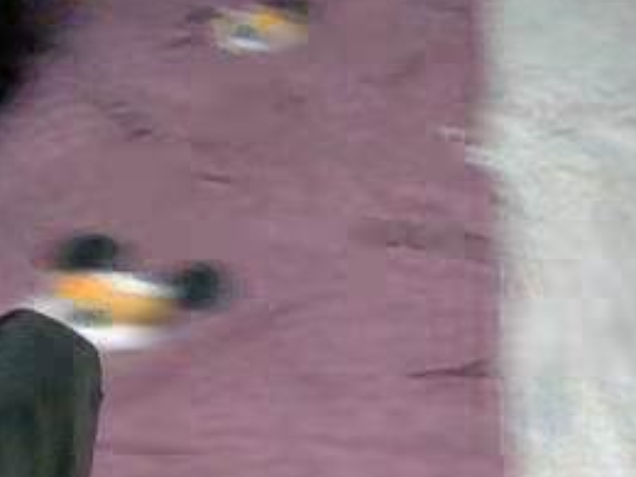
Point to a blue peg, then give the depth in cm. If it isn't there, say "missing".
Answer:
missing
